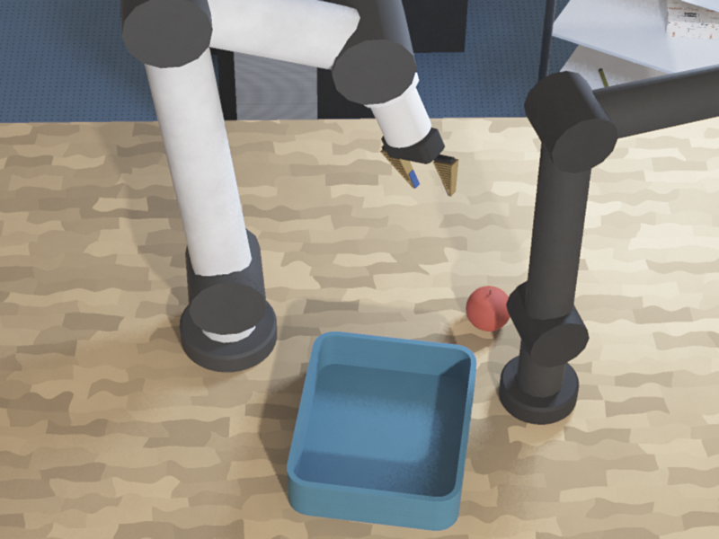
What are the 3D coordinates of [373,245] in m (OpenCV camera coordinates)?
(0.021, -0.036, 2.647)

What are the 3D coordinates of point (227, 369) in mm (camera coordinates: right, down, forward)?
(-183, 140, 2461)

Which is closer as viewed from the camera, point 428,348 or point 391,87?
point 391,87

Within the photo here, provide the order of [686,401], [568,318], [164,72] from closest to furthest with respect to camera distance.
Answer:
[164,72]
[568,318]
[686,401]

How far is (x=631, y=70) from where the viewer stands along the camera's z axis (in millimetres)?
3563

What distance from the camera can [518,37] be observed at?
164.91 inches

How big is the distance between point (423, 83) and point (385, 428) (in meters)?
1.79

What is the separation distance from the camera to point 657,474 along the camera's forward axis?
7.722 ft

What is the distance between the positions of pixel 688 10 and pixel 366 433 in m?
1.36

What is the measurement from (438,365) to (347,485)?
0.756ft

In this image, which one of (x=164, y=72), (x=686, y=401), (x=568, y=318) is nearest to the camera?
(x=164, y=72)

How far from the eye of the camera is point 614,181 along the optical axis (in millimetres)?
2750

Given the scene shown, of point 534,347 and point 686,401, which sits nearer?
point 534,347

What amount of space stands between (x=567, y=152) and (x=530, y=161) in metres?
0.73

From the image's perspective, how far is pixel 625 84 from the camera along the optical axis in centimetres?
210.5

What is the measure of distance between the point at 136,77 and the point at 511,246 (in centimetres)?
165.5

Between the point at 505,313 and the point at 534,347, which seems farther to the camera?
the point at 505,313

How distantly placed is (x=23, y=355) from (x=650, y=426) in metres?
0.88

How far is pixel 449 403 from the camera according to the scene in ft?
7.98

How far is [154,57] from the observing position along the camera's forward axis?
6.777 feet

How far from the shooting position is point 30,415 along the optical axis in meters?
2.41

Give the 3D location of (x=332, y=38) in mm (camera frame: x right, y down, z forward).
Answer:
(-32, -281, 2148)

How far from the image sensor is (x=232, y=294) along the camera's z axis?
2370 millimetres
